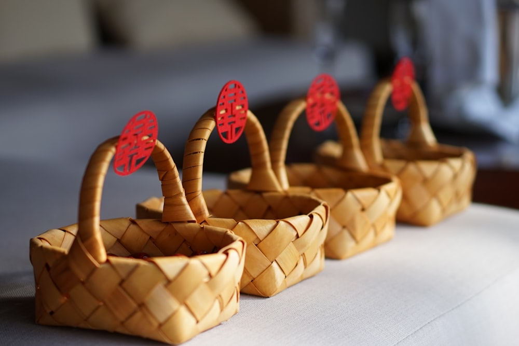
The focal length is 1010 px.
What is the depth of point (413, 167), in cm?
82.6
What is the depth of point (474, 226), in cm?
84.5
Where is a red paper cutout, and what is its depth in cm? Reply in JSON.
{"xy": [136, 143], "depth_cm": 59.3}
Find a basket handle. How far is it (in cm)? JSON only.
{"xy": [95, 193], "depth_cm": 57.1}
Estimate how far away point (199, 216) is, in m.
0.656
